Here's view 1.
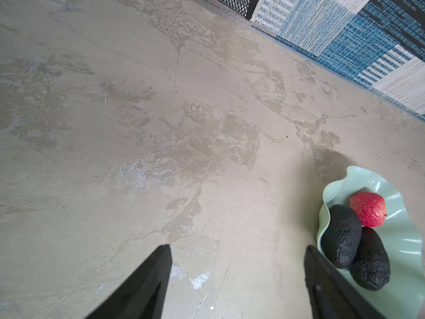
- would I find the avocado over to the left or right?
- Right
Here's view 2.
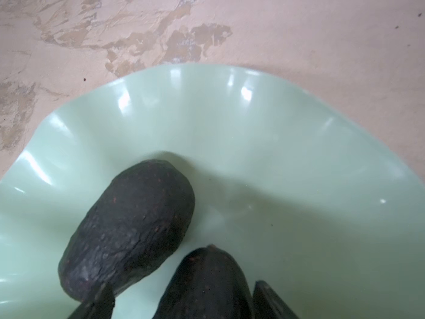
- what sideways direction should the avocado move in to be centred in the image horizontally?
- Right
